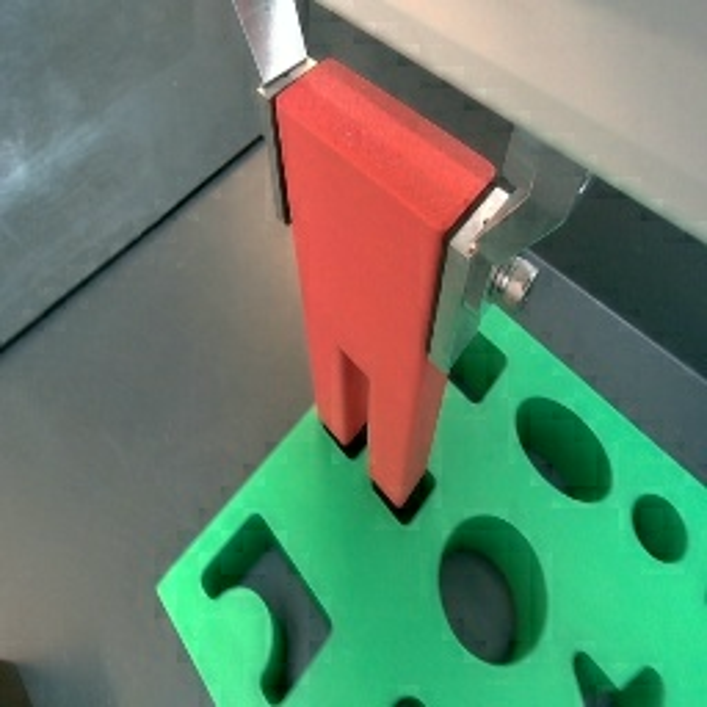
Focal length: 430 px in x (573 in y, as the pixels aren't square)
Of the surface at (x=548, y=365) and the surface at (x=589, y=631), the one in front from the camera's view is the surface at (x=589, y=631).
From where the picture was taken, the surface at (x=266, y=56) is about 0.127 m away.
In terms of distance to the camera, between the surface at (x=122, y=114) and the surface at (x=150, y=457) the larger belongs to the surface at (x=122, y=114).
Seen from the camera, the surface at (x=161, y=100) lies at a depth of 0.390 m.
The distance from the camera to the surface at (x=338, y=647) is 0.200 m.
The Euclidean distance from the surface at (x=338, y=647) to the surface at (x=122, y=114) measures 0.367 m.
